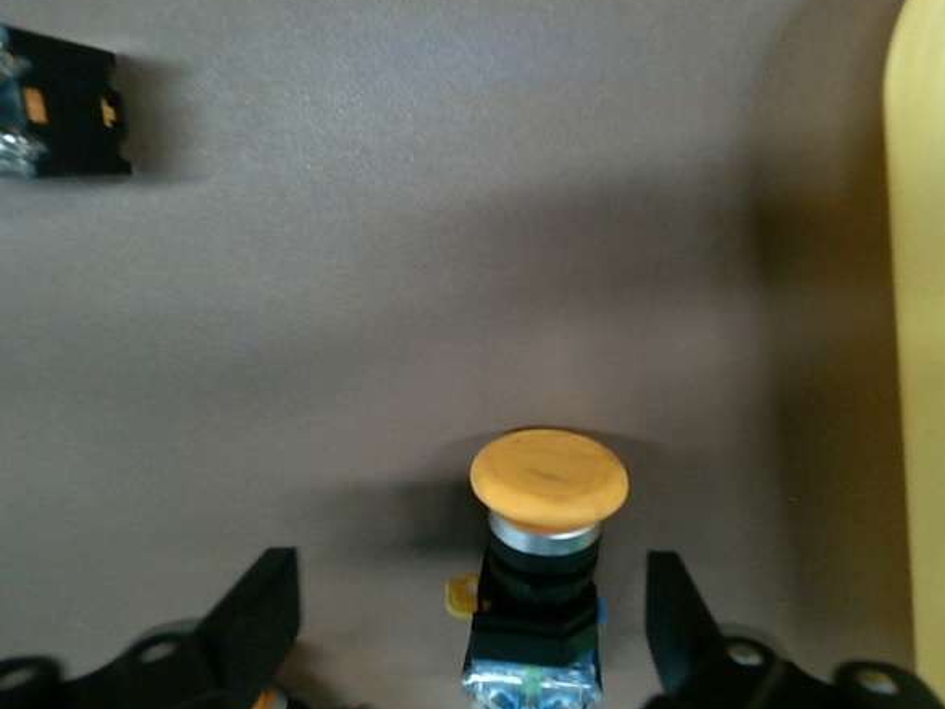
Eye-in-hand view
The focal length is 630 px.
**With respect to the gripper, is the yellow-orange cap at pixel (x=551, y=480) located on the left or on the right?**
Right.

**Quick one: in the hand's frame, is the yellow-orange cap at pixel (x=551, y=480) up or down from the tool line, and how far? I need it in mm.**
Up by 28 mm.

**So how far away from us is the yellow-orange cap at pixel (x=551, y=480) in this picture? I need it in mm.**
151 mm.

